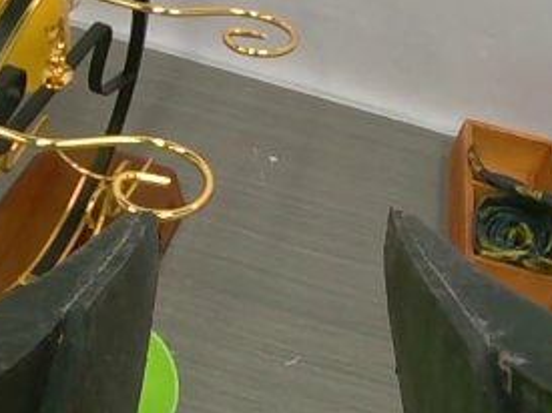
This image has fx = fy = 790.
Estimate the distance from the camera to point (454, 19). Tell me briefly.
Answer:
Point (454, 19) sits about 74.1 centimetres away.
Verify: point (498, 155) has smaller depth from the camera than point (504, 267).
Answer:
No.
Camera-to-point (322, 335) range? Tell me briefly.
Answer:
Around 62.1 centimetres.
What's the camera's distance to point (422, 121)? Tell me briefly.
Answer:
I'd say 80.9 centimetres.
From where this photo was taken, how far away is point (470, 153)? Tell me briefly.
Answer:
Approximately 71.7 centimetres.
